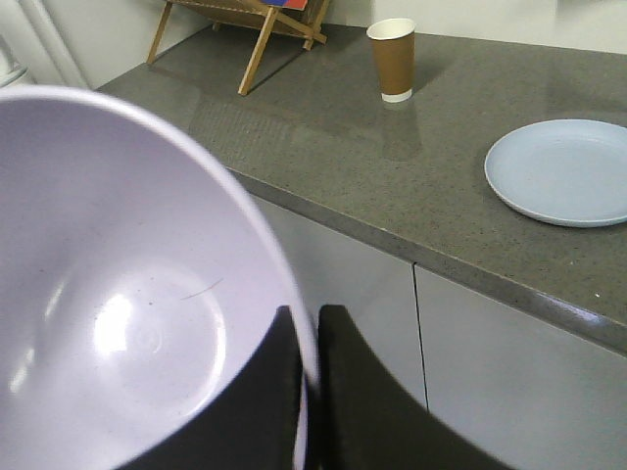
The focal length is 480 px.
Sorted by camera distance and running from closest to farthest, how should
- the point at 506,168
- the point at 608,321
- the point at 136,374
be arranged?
the point at 136,374
the point at 608,321
the point at 506,168

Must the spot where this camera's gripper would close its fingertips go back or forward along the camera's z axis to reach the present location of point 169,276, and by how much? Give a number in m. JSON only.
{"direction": "forward", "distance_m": 0.049}

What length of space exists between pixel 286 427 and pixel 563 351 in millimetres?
631

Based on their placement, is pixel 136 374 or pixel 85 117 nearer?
pixel 85 117

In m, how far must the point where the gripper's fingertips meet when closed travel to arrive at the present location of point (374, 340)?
0.85

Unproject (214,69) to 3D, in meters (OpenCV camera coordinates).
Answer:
(-0.252, -0.386, 1.252)

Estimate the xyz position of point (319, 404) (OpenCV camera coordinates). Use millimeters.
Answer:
(2, 39, 100)

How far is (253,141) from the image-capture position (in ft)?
3.08

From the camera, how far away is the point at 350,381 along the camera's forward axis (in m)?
0.08

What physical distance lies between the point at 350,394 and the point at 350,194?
68.4 cm

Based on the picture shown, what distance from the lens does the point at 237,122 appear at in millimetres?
1009

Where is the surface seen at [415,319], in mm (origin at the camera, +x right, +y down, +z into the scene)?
(171, 167, 793)

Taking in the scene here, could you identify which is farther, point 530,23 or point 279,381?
point 530,23

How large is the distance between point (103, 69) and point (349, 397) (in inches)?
56.57

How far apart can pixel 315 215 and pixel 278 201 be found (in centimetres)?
8.6

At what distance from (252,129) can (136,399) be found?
848 mm

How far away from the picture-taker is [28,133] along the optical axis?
0.427 feet

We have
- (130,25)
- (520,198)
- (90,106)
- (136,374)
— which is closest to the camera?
(90,106)

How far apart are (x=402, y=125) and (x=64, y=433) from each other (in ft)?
2.60

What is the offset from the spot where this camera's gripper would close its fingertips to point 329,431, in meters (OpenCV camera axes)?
(0.003, 0.007, -0.037)

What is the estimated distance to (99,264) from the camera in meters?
0.17

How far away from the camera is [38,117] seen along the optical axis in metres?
0.12

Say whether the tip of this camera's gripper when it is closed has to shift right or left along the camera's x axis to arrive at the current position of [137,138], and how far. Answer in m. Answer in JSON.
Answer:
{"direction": "left", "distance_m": 0.048}

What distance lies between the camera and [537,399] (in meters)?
0.70

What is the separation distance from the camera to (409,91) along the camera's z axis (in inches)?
36.74

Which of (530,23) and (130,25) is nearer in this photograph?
(530,23)

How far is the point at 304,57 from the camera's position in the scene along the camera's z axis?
3.900ft
